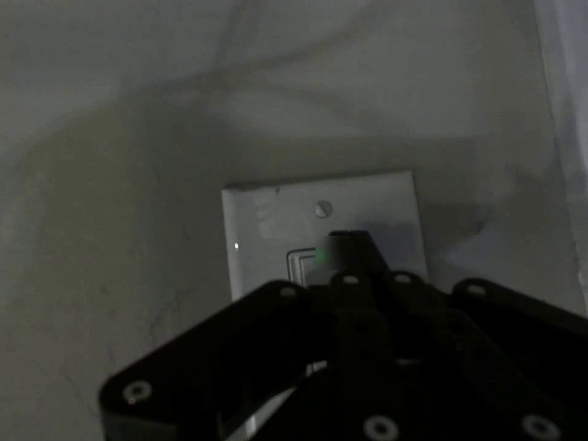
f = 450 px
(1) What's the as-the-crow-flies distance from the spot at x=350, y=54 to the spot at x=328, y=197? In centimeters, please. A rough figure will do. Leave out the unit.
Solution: 7
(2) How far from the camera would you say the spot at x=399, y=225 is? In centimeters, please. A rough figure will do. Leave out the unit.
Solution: 19
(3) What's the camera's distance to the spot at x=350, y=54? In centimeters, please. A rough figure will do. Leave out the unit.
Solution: 20
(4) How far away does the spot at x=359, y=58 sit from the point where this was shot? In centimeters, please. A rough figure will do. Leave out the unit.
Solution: 20
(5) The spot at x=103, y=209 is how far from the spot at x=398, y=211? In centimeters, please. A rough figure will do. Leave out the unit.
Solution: 12
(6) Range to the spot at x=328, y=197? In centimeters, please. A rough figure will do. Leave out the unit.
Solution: 19
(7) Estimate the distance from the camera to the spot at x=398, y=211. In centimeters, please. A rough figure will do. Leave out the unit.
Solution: 19
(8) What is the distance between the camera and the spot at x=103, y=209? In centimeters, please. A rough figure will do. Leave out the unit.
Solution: 18
